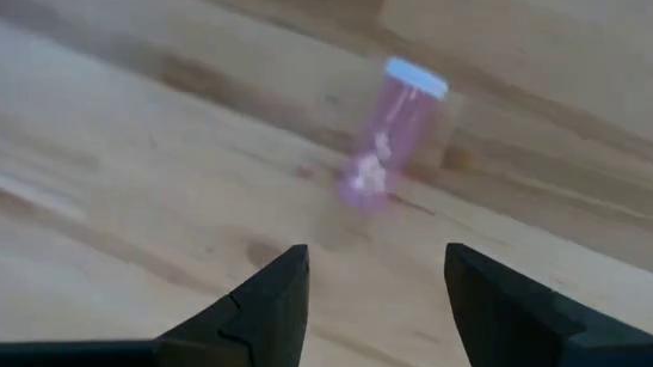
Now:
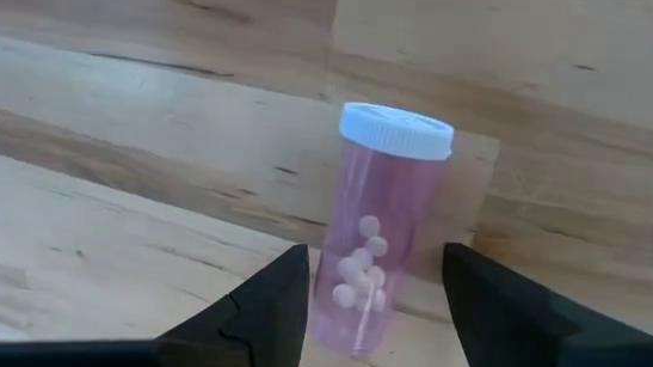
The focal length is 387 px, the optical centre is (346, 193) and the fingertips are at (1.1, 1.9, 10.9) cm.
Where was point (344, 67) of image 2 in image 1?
[383, 38]
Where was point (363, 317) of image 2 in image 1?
[367, 199]
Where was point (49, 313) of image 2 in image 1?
[112, 193]
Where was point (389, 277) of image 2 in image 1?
[389, 175]
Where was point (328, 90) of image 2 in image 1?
[369, 52]
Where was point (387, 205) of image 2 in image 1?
[397, 128]
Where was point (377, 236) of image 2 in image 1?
[385, 146]
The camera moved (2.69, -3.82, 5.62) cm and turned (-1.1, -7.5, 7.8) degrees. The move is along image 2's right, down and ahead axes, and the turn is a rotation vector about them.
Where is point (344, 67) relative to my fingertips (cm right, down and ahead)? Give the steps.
Same point in image 1: (383, 38)
Lens distortion: small
With the camera's turn undone = (383, 38) rotated by (1.1, 7.5, -7.8) degrees = (413, 19)
Shift in x = 413 - 344 = 69 px
Pixels from centre = 413 - 346 = 67 px
Depth = (focal length * move right - pixels from centre * move ahead) / shift = (387 * 2.69 - 67 * 5.62) / 69 = (1041.03 - 376.54) / 69 = 664.49 / 69 = 9.6 cm
Right of the camera = (x - centre x) * depth / focal length = (344 - 346) * 9.6 / 387 = 0.0 cm
Down from the camera = (y - centre y) * depth / focal length = (67 - 193) * 9.6 / 387 = -3.1 cm
Offset = (right, down, depth) - fingertips = (0.0, -3.1, 9.6) - (1.1, 1.9, 10.9) = (-1.1, -5.0, -1.3) cm
Between the fingers? no
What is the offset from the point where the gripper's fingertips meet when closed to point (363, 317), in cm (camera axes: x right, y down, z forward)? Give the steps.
Same point in image 1: (367, 199)
Lens distortion: small
With the camera's turn undone = (367, 199) rotated by (1.1, 7.5, -7.8) degrees = (418, 185)
Shift in y = 185 - 317 = -132 px
Pixels from centre = 185 - 193 = -8 px
Depth = (focal length * move down - pixels from centre * move ahead) / shift = (387 * (-3.82) - (-8) * 5.62) / (-132) = (-1478.34 - (-44.96)) / (-132) = -1433.38 / (-132) = 10.9 cm
Right of the camera = (x - centre x) * depth / focal length = (363 - 346) * 10.9 / 387 = 0.5 cm
Down from the camera = (y - centre y) * depth / focal length = (317 - 193) * 10.9 / 387 = 3.5 cm
Offset = (right, down, depth) - fingertips = (0.5, 3.5, 10.9) - (1.1, 1.9, 10.9) = (-0.6, 1.6, 0.0) cm
Between the fingers? maybe
